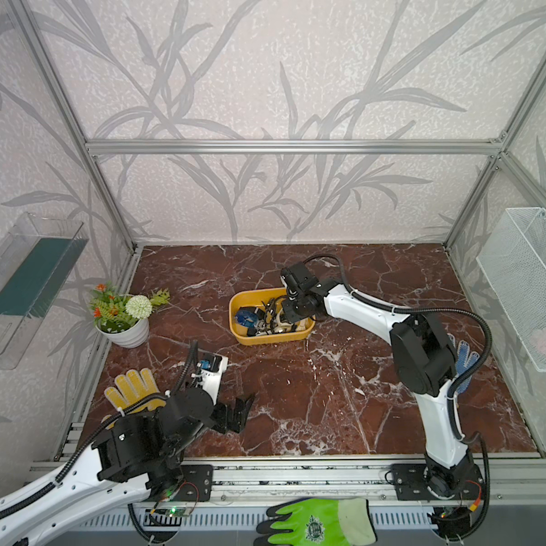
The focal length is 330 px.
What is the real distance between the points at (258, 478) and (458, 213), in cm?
103.7
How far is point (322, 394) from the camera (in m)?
0.881
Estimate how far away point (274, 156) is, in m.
1.009
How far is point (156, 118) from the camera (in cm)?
91.6
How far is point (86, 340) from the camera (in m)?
1.006
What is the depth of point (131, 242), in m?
1.240
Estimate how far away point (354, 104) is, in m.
0.894
